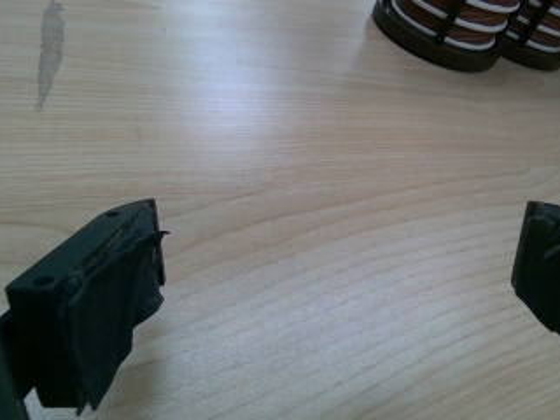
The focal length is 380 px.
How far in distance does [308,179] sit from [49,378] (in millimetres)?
121

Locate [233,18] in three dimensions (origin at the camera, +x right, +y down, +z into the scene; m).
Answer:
(-0.029, -0.121, 0.241)

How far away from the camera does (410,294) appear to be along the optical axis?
0.138 metres

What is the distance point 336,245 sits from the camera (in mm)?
145

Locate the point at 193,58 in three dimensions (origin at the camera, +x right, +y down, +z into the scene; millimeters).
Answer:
(-45, -80, 202)

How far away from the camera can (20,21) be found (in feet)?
0.616

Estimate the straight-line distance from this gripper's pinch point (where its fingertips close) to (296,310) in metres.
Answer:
0.030

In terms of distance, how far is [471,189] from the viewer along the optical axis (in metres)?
0.187

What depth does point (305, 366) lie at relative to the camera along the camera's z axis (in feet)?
0.373

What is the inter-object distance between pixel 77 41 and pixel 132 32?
2.8 cm

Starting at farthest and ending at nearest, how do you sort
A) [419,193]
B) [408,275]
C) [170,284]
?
[419,193], [408,275], [170,284]

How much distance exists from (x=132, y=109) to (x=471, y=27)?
9.06 inches

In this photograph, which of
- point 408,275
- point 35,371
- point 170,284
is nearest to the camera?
point 35,371

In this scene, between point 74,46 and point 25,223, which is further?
point 74,46

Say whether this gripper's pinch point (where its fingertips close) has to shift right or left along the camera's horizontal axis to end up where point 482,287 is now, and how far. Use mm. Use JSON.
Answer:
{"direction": "right", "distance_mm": 66}

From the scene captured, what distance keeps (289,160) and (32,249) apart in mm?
101

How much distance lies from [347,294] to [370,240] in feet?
0.092

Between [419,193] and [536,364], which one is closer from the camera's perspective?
[536,364]

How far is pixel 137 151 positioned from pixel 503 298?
0.515 feet

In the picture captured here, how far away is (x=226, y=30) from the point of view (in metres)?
0.229

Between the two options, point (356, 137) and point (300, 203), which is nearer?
point (300, 203)

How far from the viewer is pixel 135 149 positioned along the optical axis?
0.153m

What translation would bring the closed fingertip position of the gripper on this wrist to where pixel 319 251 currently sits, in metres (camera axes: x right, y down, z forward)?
(-0.001, 0.008, 0.029)

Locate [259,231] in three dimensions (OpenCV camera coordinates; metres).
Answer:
(-0.007, 0.008, 0.141)

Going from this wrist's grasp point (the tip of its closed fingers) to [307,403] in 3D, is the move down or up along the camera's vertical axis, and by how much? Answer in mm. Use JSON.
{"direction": "down", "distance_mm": 47}

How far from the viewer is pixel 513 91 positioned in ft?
0.901

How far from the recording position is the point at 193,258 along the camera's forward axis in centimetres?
12.9
